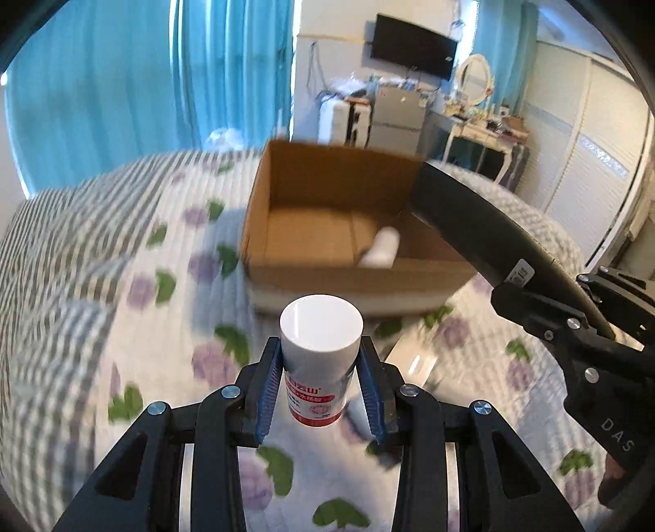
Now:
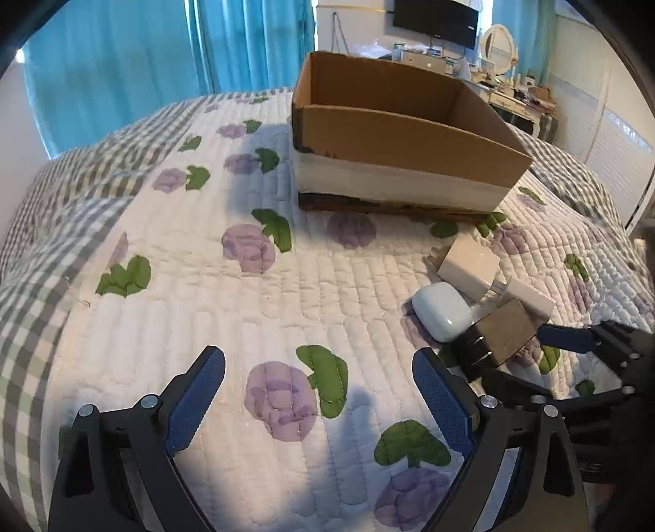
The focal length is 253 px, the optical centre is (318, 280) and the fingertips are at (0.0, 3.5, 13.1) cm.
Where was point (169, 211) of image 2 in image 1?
[145, 331]
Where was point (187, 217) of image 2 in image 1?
[161, 338]
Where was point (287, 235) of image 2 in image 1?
[245, 350]
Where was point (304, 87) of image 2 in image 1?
[262, 194]
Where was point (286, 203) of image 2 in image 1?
[244, 313]
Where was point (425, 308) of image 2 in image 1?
[357, 412]
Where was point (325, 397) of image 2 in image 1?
[277, 482]
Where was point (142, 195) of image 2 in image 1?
[120, 311]
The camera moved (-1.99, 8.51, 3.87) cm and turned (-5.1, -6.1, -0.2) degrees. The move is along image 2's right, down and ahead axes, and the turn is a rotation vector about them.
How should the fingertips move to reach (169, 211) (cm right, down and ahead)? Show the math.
Match in image 1: (145, 331)
Lens distortion: too large to triangulate
Depth ≈ 17.5 cm
Right of the camera ≈ -12.2 cm
Down from the camera ≈ -5.6 cm
From the fingertips = (right, down, depth) - fingertips = (-12.2, -5.6, 17.5) - (0.0, 3.5, 13.1) = (-12.2, -9.1, 4.4) cm
Between the fingers? no
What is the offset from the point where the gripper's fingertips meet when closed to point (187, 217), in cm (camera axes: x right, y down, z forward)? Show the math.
Match in image 1: (161, 338)
Lens distortion: too large to triangulate
Depth ≈ 18.0 cm
Right of the camera ≈ -10.5 cm
Down from the camera ≈ -5.0 cm
From the fingertips = (right, down, depth) - fingertips = (-10.5, -5.0, 18.0) - (0.0, 3.5, 13.1) = (-10.5, -8.5, 4.9) cm
Between the fingers? no
